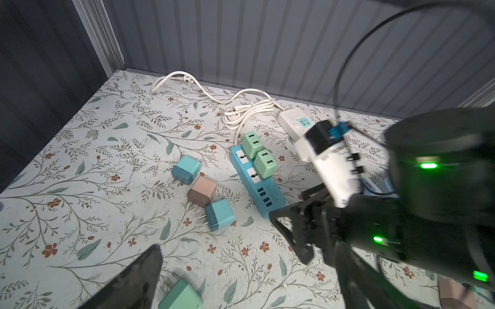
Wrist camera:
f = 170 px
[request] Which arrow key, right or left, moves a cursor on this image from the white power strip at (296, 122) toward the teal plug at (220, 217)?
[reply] left
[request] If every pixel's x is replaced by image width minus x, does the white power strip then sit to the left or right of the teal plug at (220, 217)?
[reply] left
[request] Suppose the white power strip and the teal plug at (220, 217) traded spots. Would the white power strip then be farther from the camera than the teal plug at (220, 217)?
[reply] no
